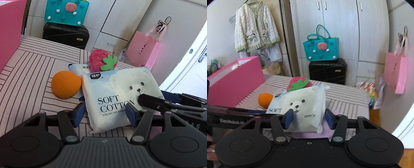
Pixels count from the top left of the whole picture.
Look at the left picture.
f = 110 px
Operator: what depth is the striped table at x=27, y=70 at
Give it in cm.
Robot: 16.5
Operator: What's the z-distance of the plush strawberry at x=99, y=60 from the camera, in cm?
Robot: 20.9
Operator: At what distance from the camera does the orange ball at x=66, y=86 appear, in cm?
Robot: 14.7
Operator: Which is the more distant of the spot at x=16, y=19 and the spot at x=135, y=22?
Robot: spot at x=135, y=22
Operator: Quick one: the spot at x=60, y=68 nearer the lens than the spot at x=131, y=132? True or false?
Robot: false
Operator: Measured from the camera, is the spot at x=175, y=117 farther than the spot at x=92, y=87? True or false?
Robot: false
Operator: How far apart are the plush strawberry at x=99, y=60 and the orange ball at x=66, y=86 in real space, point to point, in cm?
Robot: 8.8
